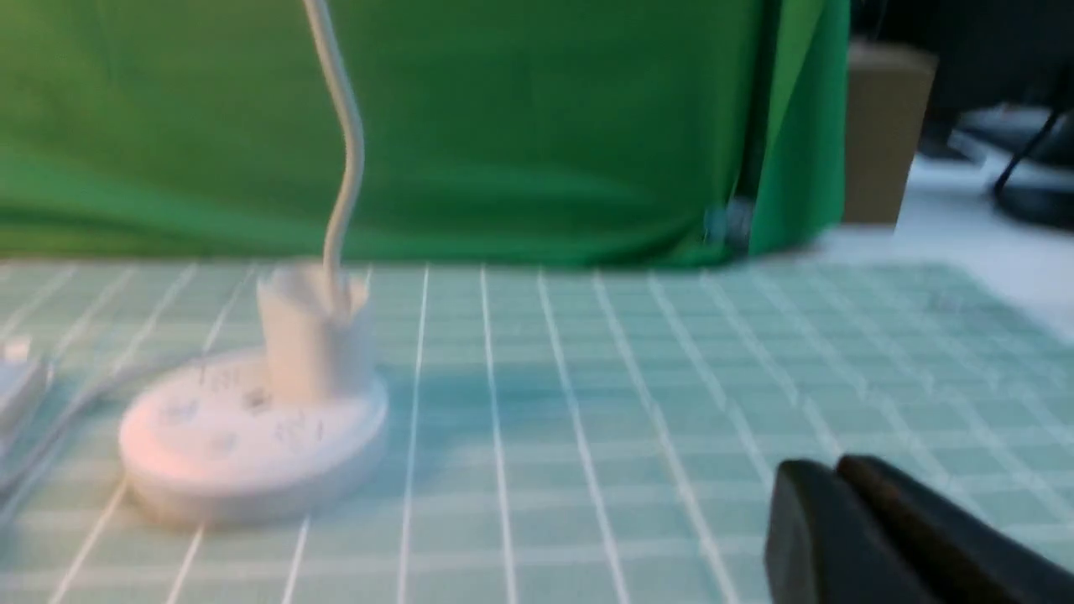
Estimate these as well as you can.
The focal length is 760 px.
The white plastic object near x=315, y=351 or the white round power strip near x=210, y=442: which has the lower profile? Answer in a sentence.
Of the white plastic object near x=315, y=351 and the white round power strip near x=210, y=442, the white round power strip is less tall.
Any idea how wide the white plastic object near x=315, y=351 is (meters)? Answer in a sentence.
The white plastic object near x=315, y=351 has a width of 0.060 m.
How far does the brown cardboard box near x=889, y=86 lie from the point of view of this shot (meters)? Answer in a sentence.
Relative to the camera, the brown cardboard box near x=889, y=86 sits at a depth of 0.724 m.
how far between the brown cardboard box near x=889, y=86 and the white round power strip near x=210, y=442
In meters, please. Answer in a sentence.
The actual distance between the brown cardboard box near x=889, y=86 and the white round power strip near x=210, y=442 is close to 0.667 m.
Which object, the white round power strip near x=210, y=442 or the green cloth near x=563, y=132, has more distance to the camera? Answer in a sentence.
Of the white round power strip near x=210, y=442 and the green cloth near x=563, y=132, the camera is farther from the green cloth.
